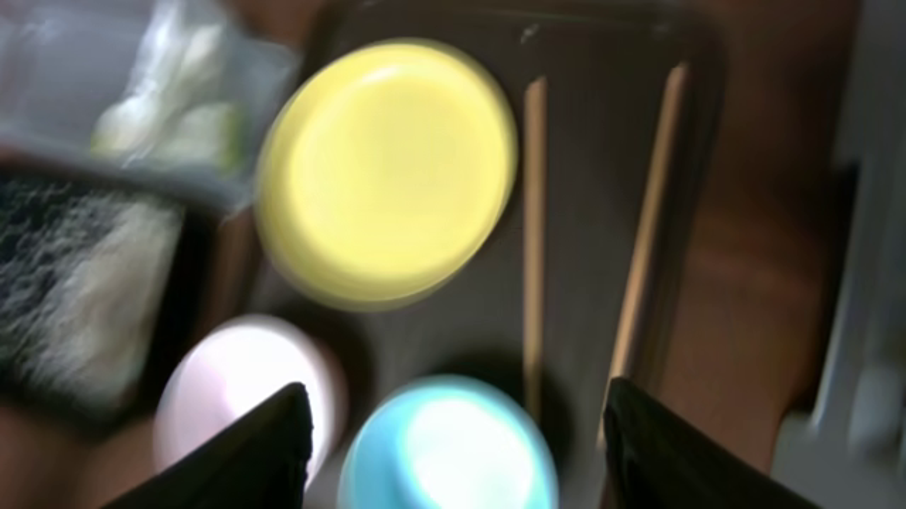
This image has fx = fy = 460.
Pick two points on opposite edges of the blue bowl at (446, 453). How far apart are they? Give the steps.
Actual span: about 10.8 cm
Edge pixels: (354, 441), (544, 441)
Span in the image = 544 - 354 = 190 px
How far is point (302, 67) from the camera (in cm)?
36.4
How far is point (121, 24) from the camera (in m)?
0.417
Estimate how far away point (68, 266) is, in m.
0.397
